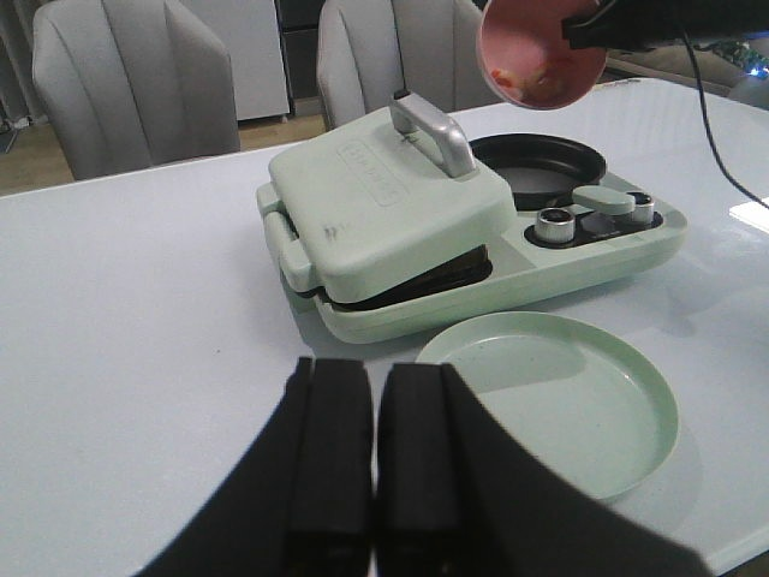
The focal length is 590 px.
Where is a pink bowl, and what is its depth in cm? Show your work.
Pixel: (526, 60)
Edges: (477, 54), (604, 54)
Span in pixels = 604 − 477 = 127 px
Physical span ≈ 11.6 cm
Distance = focal length × physical span / span in pixels = 590 × 11.6 / 127 = 53.9 cm
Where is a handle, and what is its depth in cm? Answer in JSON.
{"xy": [412, 111], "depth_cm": 51.6}
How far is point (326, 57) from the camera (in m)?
1.31
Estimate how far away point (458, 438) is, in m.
0.09
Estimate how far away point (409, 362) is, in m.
0.48
